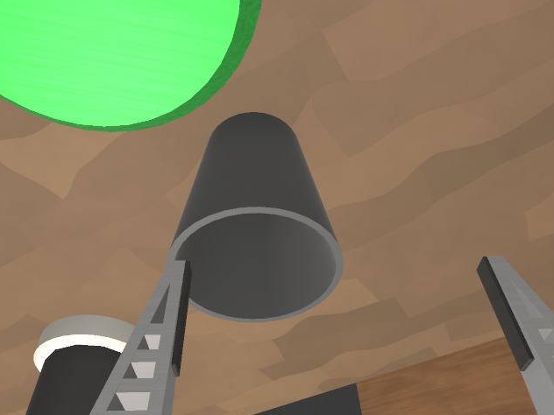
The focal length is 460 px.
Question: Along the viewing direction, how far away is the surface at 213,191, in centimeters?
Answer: Estimated at 17.9 centimeters.

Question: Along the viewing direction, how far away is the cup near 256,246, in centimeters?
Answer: Estimated at 23.5 centimeters.

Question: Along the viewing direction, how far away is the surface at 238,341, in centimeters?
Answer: Estimated at 37.5 centimeters.

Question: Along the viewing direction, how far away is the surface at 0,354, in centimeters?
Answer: Estimated at 37.2 centimeters.

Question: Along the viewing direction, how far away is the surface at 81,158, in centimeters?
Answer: Estimated at 24.7 centimeters.

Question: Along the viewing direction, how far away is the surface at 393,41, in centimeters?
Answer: Estimated at 21.3 centimeters.

